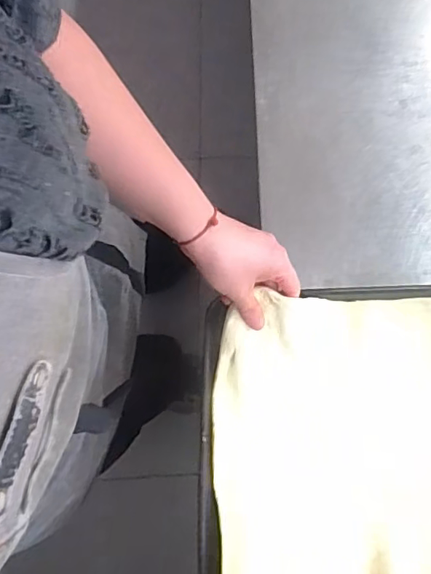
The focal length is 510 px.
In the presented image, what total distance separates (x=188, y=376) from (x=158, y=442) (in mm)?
163

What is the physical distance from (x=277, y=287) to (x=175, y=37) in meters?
1.595

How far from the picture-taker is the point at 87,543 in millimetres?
1241

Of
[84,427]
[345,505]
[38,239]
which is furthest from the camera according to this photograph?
[345,505]

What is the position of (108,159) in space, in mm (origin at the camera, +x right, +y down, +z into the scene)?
(-77, -96, 373)

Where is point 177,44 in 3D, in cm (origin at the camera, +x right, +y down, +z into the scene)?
(-14.6, -91.2, 179.0)

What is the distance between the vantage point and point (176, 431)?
1311 millimetres

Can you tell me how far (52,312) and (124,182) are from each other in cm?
15.5

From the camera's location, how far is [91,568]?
1.216 meters

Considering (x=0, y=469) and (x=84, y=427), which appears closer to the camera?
(x=0, y=469)

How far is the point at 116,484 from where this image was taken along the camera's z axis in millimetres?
1297

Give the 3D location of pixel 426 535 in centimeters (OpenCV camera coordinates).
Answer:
(21.1, 23.7, 53.2)

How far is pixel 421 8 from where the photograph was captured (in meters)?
0.606

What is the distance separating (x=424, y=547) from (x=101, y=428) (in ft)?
1.095

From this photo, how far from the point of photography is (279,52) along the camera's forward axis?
0.633 meters

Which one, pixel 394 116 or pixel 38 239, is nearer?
pixel 38 239

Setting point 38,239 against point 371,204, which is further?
point 371,204

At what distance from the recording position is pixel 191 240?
0.422 meters

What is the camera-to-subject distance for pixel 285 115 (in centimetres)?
61.7

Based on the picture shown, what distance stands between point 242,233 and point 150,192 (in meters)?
0.096

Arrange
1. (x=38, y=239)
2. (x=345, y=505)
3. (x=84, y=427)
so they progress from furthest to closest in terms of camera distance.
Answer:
(x=345, y=505), (x=84, y=427), (x=38, y=239)

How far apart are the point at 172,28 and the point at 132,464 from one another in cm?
143.0

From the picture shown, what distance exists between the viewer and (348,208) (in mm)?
571
